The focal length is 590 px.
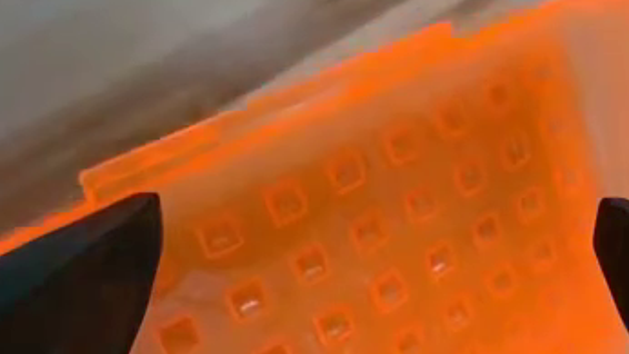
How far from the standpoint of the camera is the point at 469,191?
0.162 metres

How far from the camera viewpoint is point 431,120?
0.154m

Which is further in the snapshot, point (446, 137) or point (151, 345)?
point (446, 137)

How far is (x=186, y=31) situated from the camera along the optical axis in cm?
12.8

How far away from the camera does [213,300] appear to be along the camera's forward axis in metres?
0.137

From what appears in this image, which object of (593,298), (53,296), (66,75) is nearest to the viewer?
(53,296)

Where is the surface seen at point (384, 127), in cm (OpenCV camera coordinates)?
(1.8, -1.3, 14.9)

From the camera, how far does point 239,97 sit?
0.135 metres

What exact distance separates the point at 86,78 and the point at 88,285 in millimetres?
55

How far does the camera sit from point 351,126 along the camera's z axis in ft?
0.477

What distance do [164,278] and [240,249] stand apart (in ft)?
0.058

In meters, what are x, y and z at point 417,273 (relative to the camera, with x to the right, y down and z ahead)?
(0.027, 0.025, 0.159)

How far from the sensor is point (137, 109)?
12.7cm

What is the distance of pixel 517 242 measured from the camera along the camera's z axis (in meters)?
0.171

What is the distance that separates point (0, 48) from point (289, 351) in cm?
9.3

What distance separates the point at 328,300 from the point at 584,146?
0.304 ft

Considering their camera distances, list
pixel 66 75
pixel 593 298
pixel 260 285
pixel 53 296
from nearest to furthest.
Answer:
pixel 53 296, pixel 66 75, pixel 260 285, pixel 593 298

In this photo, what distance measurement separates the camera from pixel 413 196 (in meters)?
0.155

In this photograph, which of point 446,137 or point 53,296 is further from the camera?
point 446,137

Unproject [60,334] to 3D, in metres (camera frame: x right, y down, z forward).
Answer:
(-0.032, 0.020, 0.077)

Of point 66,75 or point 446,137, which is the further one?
point 446,137

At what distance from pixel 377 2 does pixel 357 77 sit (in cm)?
2.0

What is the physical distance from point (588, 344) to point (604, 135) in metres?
0.067
